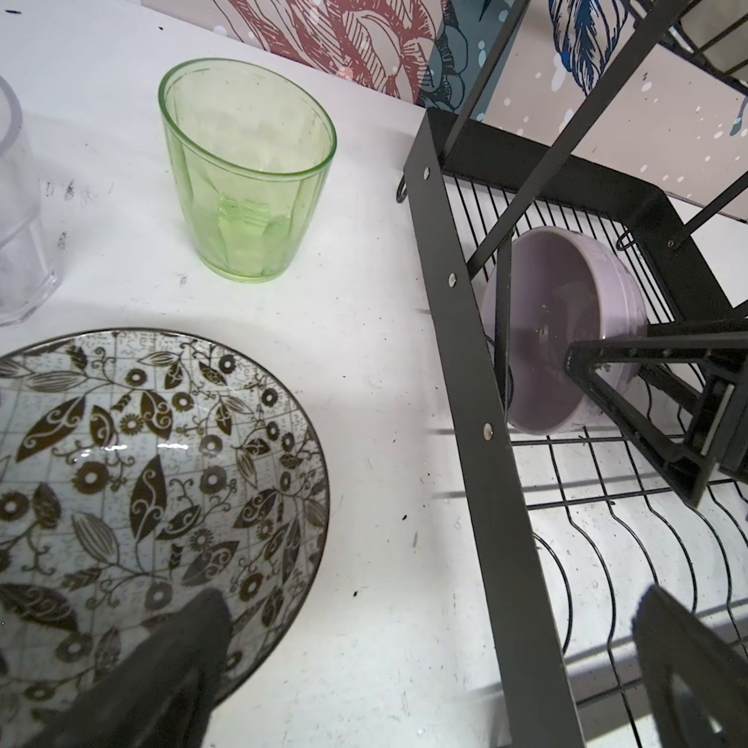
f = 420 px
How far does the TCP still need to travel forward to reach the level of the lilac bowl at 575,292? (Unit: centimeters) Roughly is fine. 19 cm
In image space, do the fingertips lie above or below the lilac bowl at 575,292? below
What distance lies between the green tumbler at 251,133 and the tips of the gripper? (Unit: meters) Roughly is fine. 0.27 m
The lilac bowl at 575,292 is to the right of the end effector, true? yep
